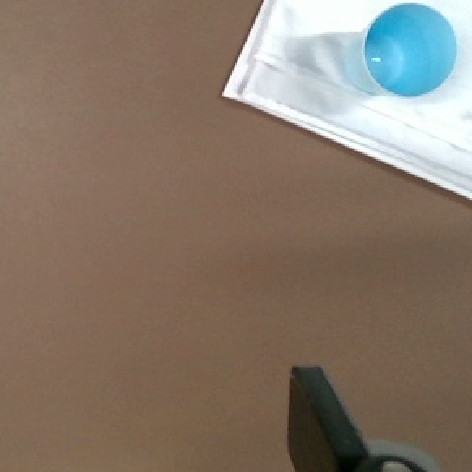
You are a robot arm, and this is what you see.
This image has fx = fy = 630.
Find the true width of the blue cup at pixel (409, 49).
3.0 in

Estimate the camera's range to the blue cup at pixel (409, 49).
21.5 in

